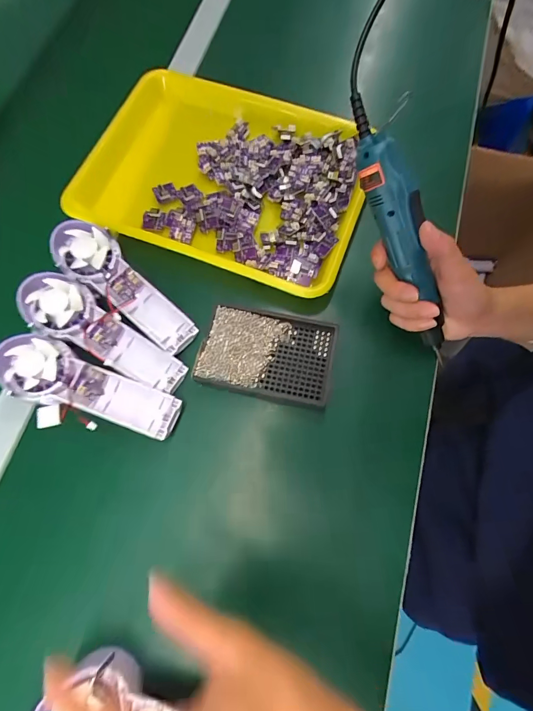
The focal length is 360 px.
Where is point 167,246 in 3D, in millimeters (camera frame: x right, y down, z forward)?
(-112, -123, 402)

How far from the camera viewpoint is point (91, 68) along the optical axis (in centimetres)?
81.2

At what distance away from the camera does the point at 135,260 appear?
0.412 meters

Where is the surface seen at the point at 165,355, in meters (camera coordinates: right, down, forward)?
(-0.106, 0.000, 0.375)

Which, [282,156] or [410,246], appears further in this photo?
[282,156]

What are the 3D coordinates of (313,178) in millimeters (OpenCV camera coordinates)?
(56, -213, 431)

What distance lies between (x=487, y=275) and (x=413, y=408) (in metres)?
0.896

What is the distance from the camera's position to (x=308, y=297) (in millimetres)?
385

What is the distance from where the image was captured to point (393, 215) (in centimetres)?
31.3

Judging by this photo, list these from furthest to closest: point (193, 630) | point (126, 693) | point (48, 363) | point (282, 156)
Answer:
1. point (282, 156)
2. point (48, 363)
3. point (126, 693)
4. point (193, 630)

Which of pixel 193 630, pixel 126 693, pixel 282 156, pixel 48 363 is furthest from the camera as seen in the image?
pixel 282 156

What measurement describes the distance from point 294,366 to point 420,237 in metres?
0.167

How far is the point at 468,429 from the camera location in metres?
0.431

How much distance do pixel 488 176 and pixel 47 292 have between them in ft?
3.403

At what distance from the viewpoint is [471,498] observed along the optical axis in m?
0.389

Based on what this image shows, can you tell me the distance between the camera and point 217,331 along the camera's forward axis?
375 millimetres

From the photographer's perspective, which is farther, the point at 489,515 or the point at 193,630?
the point at 489,515

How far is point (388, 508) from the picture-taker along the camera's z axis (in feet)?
1.595

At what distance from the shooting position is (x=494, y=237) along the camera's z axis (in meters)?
1.010

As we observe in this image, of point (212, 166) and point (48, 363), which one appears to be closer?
point (48, 363)

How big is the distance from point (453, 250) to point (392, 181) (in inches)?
3.13

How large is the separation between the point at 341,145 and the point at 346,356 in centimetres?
26.1

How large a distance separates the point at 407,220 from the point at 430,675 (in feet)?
3.859
